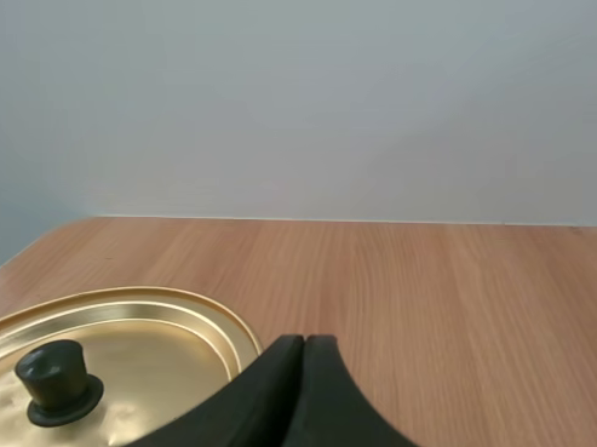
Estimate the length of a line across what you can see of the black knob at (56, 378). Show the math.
True size: about 3.2 cm
Opposite edges: (45, 344), (72, 421)
Size in the image = sqrt((72 - 45)^2 + (421 - 344)^2) = 82 px
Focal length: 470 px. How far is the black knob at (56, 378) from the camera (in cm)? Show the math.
Distance from the camera = focal length * true size / size in the image = 470 * 3.2 / 82 = 18.3 cm
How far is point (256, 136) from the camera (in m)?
0.466
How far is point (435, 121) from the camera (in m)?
0.450
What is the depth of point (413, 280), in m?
0.408
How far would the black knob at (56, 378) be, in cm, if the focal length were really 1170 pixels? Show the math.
Distance from the camera = focal length * true size / size in the image = 1170 * 3.2 / 82 = 45.7 cm
